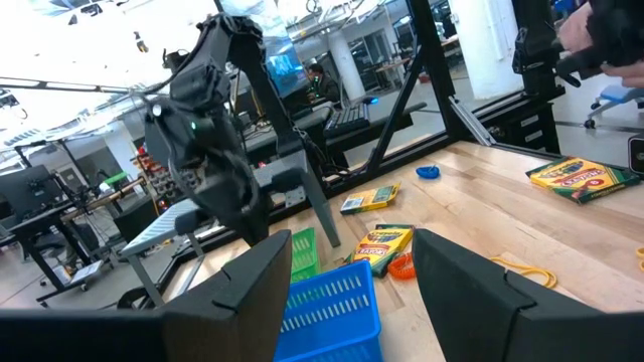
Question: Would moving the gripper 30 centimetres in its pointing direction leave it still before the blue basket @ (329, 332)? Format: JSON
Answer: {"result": false}

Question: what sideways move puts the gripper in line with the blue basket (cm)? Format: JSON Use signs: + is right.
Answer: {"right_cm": -0.6}

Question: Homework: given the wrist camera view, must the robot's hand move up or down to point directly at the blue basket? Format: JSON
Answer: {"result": "down"}

